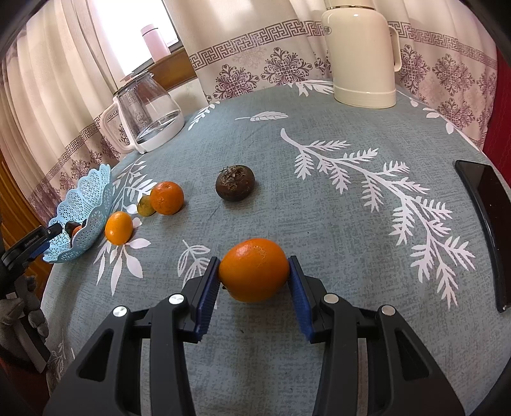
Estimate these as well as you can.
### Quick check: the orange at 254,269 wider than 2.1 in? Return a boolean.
False

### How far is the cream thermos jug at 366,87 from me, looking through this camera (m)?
~0.235 m

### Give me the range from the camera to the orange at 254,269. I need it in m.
~0.100 m

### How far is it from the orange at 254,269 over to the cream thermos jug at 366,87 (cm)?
~32.5 cm

